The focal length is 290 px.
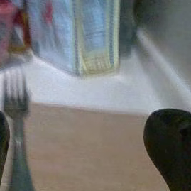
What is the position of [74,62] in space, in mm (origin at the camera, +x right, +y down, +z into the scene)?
(-29, -44, 380)

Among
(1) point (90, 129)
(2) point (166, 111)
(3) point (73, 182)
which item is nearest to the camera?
(2) point (166, 111)

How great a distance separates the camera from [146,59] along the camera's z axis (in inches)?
17.14

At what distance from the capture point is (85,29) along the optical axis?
0.370 metres

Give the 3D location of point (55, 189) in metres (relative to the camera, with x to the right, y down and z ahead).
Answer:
(-0.025, 0.059, 0.175)

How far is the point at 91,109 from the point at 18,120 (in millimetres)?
78

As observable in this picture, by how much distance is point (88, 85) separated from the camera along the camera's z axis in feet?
1.171

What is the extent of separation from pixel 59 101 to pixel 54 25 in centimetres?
13.3

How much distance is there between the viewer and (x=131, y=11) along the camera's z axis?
47.7 cm

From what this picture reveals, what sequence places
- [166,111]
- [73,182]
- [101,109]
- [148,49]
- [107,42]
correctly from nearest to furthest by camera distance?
[166,111]
[73,182]
[101,109]
[107,42]
[148,49]

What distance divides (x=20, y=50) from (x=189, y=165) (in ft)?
1.409

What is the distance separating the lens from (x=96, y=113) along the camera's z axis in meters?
0.282

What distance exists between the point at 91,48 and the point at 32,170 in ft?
0.752

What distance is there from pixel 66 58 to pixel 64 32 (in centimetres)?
3.6

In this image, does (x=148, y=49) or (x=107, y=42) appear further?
(x=148, y=49)

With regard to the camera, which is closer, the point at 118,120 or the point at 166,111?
the point at 166,111

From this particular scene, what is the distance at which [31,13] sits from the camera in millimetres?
435

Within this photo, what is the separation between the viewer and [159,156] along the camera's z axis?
0.325ft

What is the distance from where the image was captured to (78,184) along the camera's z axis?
0.183m

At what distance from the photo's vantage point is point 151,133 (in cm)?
10.4

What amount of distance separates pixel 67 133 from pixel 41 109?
5.1 centimetres

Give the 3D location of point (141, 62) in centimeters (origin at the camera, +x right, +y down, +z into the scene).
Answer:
(7.0, -5.2, 45.4)
